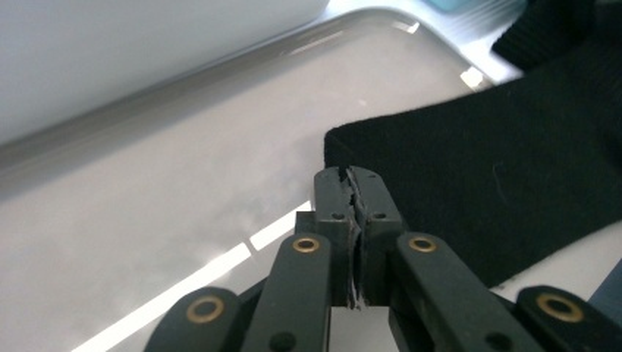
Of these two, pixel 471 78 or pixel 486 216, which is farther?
pixel 471 78

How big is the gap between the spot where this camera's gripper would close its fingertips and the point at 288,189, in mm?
31

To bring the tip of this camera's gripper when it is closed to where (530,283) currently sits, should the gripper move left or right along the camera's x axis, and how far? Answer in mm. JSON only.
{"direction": "right", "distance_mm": 74}

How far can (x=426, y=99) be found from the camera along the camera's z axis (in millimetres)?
170

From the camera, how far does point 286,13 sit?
0.167 metres

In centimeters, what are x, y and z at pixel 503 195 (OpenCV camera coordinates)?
(8.4, 0.9, 13.7)

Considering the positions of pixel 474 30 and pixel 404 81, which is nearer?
pixel 404 81

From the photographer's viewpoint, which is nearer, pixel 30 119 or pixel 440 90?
pixel 30 119

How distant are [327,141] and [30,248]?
120mm

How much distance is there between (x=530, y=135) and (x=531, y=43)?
7.5 cm

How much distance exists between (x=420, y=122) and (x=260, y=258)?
100 mm

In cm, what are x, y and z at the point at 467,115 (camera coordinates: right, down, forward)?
(8.1, -3.1, 16.3)

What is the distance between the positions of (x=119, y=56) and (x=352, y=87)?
0.352 feet

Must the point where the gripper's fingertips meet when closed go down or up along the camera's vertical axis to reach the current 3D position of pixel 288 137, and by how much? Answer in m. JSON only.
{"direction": "up", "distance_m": 0.025}

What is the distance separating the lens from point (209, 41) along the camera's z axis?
14.9 cm

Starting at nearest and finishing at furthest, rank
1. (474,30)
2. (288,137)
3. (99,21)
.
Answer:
(99,21)
(288,137)
(474,30)

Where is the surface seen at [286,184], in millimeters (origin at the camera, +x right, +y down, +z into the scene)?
(-10, 4, 137)

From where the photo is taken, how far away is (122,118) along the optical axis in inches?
5.62

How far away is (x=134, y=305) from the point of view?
4.25 inches

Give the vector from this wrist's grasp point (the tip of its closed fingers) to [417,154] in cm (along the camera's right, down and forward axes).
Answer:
(3.8, -1.6, 3.2)

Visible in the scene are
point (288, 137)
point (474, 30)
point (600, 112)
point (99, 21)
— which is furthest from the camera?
point (474, 30)

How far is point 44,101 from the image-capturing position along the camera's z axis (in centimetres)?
12.2

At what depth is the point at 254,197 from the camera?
13.2 cm

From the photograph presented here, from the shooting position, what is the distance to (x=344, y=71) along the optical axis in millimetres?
173

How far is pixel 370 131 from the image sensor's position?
0.149 metres

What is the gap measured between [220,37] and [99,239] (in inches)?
4.04

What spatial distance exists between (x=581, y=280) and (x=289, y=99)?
0.146m
